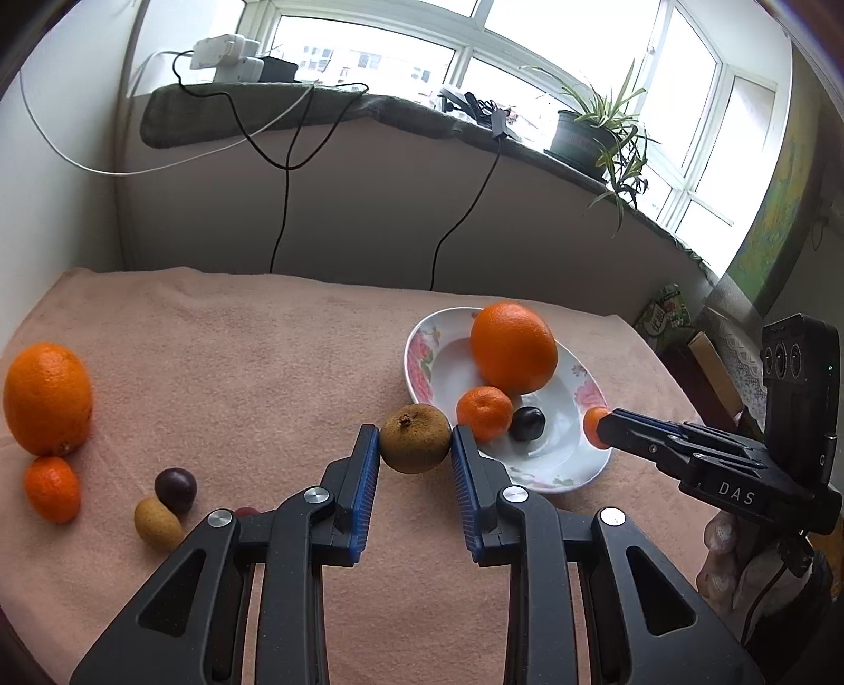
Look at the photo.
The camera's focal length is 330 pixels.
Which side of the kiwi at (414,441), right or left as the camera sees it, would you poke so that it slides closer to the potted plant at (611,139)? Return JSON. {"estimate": "left"}
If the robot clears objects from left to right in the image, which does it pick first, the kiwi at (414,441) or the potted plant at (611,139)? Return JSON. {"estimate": "the kiwi"}
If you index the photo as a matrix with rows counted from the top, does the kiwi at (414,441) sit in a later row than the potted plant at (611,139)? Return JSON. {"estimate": "yes"}
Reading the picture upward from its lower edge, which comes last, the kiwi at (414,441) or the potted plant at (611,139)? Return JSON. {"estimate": "the potted plant"}
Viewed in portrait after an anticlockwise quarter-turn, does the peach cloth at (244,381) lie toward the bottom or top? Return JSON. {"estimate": "bottom"}
